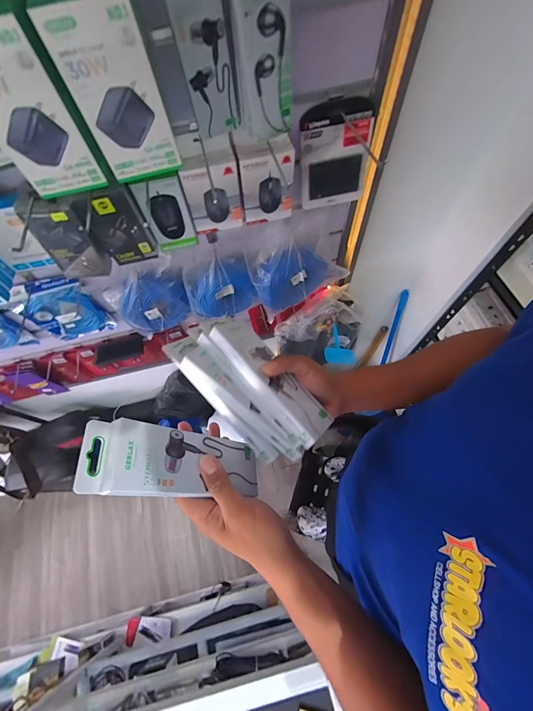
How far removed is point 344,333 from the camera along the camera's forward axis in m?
1.156

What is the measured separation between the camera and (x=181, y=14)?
12.85 inches

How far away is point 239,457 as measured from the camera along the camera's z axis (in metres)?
0.365

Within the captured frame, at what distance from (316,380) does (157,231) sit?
1.381 ft

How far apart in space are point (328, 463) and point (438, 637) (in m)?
1.207

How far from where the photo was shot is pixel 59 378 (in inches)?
39.49

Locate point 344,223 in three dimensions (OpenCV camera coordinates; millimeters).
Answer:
(189, -320, 743)

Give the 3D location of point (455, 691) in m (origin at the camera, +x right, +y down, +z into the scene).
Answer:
(0.103, 0.184, 0.168)

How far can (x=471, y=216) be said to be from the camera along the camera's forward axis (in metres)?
0.863

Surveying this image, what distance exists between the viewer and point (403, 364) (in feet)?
1.403

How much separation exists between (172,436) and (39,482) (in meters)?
1.395

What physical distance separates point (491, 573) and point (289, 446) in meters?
0.216

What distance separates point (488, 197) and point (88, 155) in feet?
2.961

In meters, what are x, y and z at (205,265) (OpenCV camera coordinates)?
(-0.139, -0.204, 0.694)

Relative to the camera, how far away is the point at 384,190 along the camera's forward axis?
2.689ft

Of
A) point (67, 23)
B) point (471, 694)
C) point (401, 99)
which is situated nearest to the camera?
point (471, 694)

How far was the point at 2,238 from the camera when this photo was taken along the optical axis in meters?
0.506

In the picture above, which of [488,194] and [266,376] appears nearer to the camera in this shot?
[266,376]

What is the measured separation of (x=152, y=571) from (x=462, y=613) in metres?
1.857

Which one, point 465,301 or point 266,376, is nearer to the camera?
point 266,376

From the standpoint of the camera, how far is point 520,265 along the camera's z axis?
733 millimetres

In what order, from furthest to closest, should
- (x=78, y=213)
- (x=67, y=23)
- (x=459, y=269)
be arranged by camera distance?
1. (x=459, y=269)
2. (x=78, y=213)
3. (x=67, y=23)

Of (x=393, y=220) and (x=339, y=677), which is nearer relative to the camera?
(x=339, y=677)
